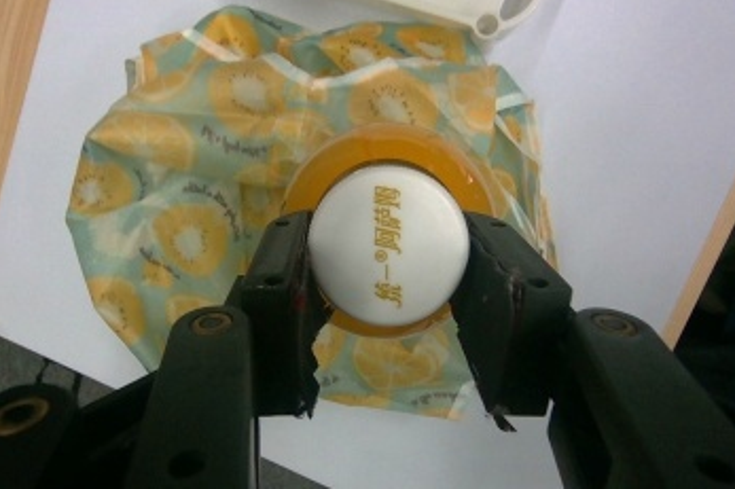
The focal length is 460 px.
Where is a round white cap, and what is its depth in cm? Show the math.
Pixel: (388, 259)
Edge pixels: (389, 164), (389, 327)
Apparent size = 327 - 164 = 163 px
True size ≈ 3.2 cm
Depth = focal length · true size / apparent size = 460 · 3.2 / 163 = 9.0 cm
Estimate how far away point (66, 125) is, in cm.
35.6
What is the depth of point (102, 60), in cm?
34.7
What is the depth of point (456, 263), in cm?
9.1
